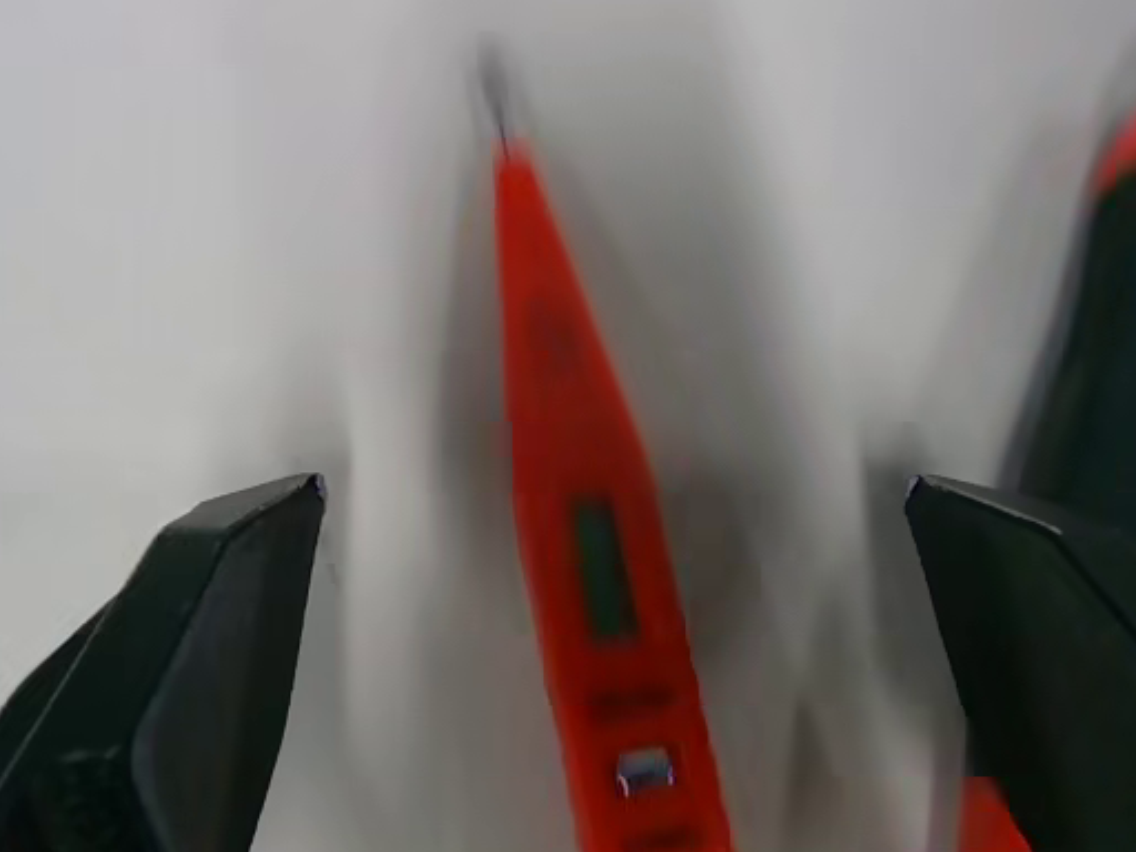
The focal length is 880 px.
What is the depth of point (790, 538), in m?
0.106
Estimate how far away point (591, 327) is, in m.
0.105
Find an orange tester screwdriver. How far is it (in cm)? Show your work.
Position in the image: (620, 677)
Opposite edges: (517, 529), (654, 502)
Apparent span = sqrt((654 - 517)^2 + (529 - 502)^2) = 140 px
Real span: about 1.6 cm
Depth = focal length * real span / apparent span = 880 * 1.6 / 140 = 10.1 cm
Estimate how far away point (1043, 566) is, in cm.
7.6
